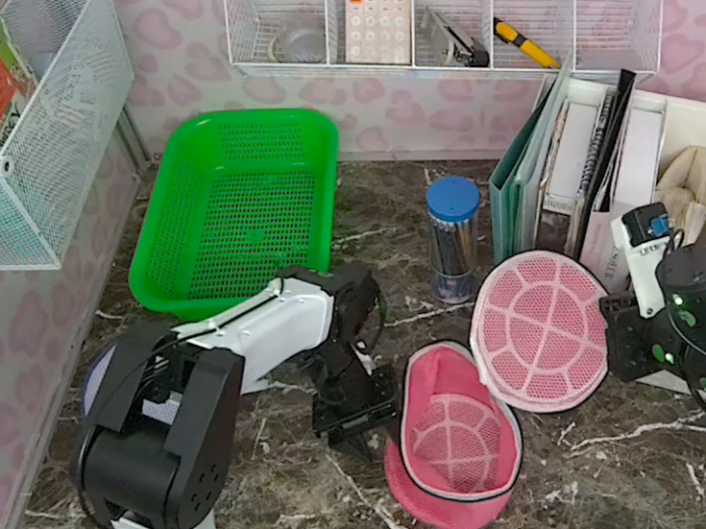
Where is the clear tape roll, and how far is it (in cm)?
(297, 44), 94.5 cm
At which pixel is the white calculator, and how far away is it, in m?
(377, 5), 0.961 m
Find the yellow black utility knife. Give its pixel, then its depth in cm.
(502, 30), 100.6 cm
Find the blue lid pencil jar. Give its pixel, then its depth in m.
(451, 202), 0.906 m
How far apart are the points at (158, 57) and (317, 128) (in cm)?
26.5
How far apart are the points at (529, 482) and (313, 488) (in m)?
0.27
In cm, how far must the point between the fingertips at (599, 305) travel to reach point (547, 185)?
18.3
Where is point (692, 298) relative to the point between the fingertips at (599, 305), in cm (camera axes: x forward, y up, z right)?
-21.2, 3.2, 2.0
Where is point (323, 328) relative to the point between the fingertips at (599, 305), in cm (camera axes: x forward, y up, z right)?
-3.6, -1.8, -27.1
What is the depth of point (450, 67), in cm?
91.7
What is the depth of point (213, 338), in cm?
54.9
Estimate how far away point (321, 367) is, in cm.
74.8
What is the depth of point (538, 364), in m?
0.76
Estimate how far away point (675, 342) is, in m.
0.58
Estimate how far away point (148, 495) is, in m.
0.49
